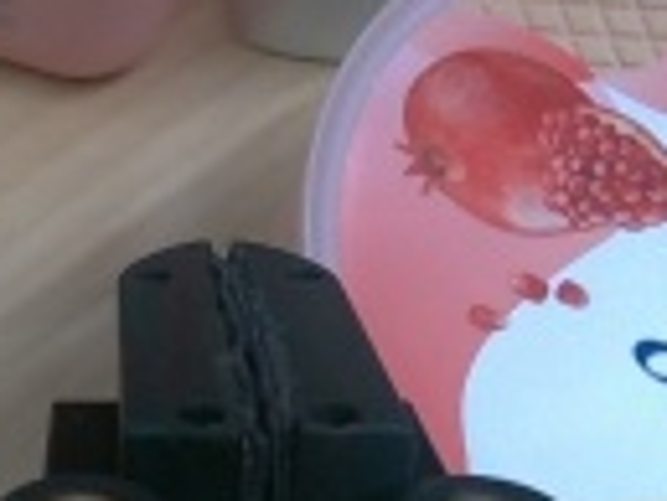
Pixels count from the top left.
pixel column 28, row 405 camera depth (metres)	0.163
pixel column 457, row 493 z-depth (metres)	0.079
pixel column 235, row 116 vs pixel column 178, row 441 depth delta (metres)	0.122
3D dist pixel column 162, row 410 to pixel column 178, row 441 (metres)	0.003
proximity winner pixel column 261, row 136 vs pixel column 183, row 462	pixel column 183, row 462
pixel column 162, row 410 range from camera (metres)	0.081
